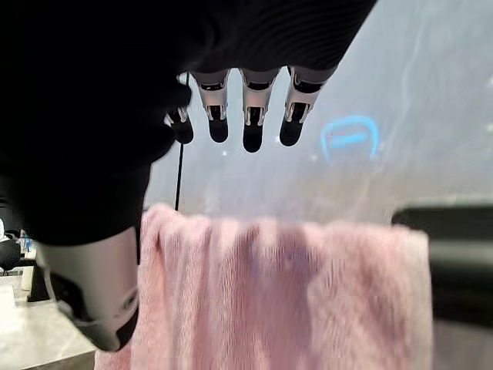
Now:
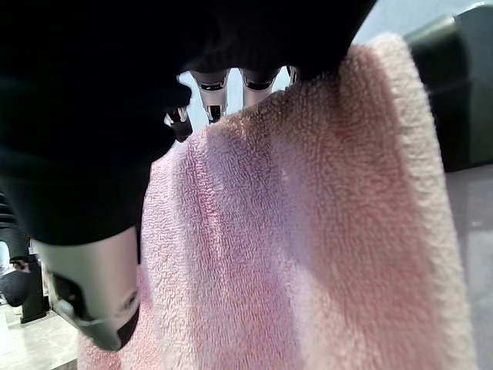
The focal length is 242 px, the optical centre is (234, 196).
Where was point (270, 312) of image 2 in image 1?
out of view
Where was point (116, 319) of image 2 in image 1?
on the gripper
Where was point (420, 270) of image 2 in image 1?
out of view
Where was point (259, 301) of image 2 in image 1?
out of view
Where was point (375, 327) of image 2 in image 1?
out of view
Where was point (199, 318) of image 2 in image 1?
out of view
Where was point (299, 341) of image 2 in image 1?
out of view
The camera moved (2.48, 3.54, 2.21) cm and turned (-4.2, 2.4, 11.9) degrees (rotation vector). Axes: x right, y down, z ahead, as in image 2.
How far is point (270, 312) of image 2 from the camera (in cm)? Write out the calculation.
Same point in image 1: out of view, so can't triangulate
Depth by eye ≈ 14.0 cm
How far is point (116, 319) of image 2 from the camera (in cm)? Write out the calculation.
Same point in image 1: it moves with the camera, so can't triangulate
Depth by eye ≈ 9.1 cm
